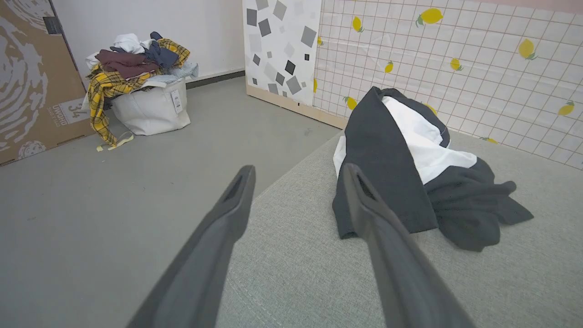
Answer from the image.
> How much greater is the camera distance to the spot at pixel [262, 26] than to the white cloth basket at [150, 111]?
(a) 3.7 inches
(b) 1.8 inches
(c) 7.4 inches
(c)
> Is the spot at pixel [195, 145] at less than 70 inches from the camera?
(a) Yes
(b) No
(a)
> Work out how far the spot at pixel [456, 22] is from the camera's viewpoint.
(a) 105.0 inches
(b) 56.2 inches
(c) 30.1 inches
(d) 196.3 inches
(c)
> What is the distance between the camera and the spot at pixel [67, 280]?
(a) 23.2 inches
(b) 13.3 inches
(c) 40.4 inches
(a)
